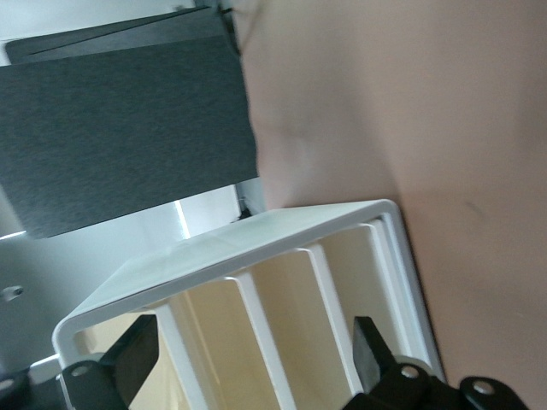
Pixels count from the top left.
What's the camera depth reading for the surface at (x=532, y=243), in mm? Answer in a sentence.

The camera sees the surface at (x=532, y=243) at a depth of 202 mm.

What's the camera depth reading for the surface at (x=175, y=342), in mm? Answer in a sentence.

The camera sees the surface at (x=175, y=342) at a depth of 247 mm.

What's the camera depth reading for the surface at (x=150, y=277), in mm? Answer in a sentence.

The camera sees the surface at (x=150, y=277) at a depth of 285 mm.

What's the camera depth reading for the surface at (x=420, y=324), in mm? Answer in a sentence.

The camera sees the surface at (x=420, y=324) at a depth of 314 mm.

